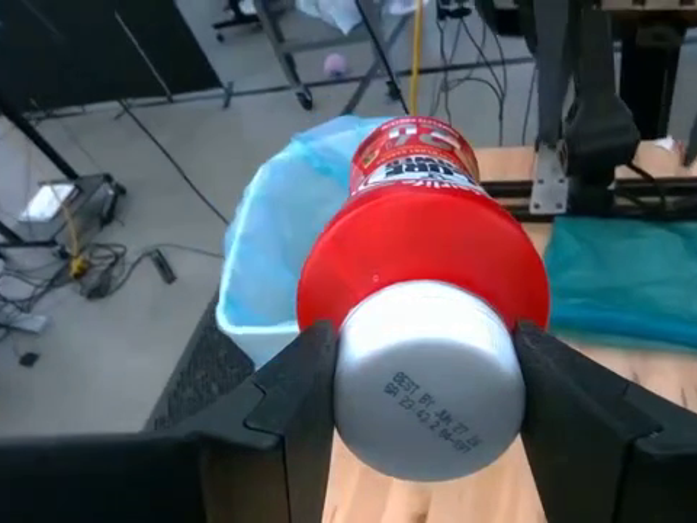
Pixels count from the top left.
[request] Estimate the distance between the camera and the container seen at (417, 297).
[reply] From the viewpoint of this photo, the container seen at (417, 297) is 9.3 cm away.
[request] Estimate the distance between the camera and pixel (324, 207).
[reply] From the viewpoint of this photo, pixel (324, 207) is 47.4 cm away.
[request] Estimate the distance between the camera and pixel (474, 362).
[reply] From the viewpoint of this photo, pixel (474, 362) is 8.5 cm away.
[request] Estimate the distance between the camera and pixel (636, 359).
[reply] From the viewpoint of this photo, pixel (636, 359) is 49.9 cm away.
[request] Estimate the distance between the camera and pixel (392, 247).
[reply] From the viewpoint of this photo, pixel (392, 247) is 10.6 cm away.
[request] Estimate the distance between the camera and pixel (112, 57).
[reply] From the viewpoint of this photo, pixel (112, 57) is 342.3 cm away.
[request] Pixel (610, 451) is how far from the camera?
[reply] The depth of pixel (610, 451) is 6.2 cm.
[request] How far off is pixel (395, 302) from whoever took this picture?
[reply] Looking through the camera, pixel (395, 302) is about 9.3 cm away.
